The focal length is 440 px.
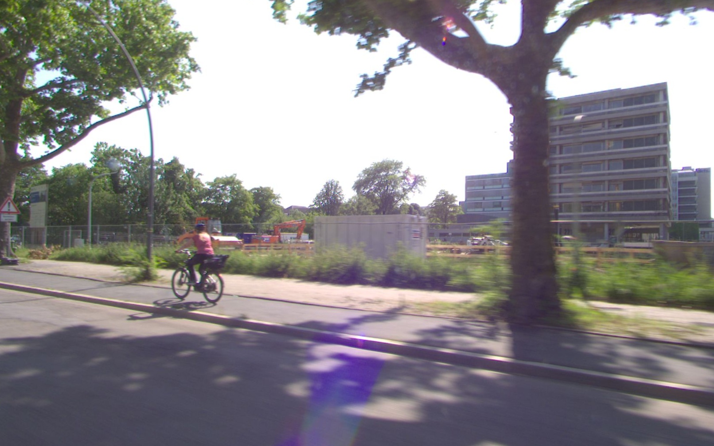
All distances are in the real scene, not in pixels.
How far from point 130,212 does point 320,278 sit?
4187 cm

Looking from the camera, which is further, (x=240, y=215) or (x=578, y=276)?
(x=240, y=215)

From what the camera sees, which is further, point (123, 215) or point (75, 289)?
point (123, 215)

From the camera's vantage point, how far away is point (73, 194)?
161 feet

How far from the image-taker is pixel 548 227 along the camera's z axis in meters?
7.57

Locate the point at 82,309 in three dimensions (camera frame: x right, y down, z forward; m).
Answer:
(-5.71, 1.75, 9.44)

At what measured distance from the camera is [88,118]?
24876 millimetres

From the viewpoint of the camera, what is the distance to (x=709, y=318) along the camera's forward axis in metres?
7.56

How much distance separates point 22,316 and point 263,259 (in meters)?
7.96

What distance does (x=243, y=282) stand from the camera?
43.9ft

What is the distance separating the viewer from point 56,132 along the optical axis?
2424cm

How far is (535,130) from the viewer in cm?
775

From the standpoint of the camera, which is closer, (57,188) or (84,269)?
(84,269)

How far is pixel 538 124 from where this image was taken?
775 cm

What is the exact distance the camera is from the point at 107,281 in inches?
546

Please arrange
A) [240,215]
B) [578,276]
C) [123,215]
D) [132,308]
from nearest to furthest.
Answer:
1. [132,308]
2. [578,276]
3. [123,215]
4. [240,215]

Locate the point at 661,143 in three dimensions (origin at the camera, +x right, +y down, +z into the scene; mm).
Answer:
(52298, -13069, 71898)

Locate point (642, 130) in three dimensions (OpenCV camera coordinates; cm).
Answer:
(5065, -1573, 7439)

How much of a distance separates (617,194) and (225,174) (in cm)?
6749

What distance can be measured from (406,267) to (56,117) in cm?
2019

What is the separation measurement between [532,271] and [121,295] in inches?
375

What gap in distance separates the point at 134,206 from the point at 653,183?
80190mm

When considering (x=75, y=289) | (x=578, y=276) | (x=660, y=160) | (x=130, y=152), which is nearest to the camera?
(x=578, y=276)
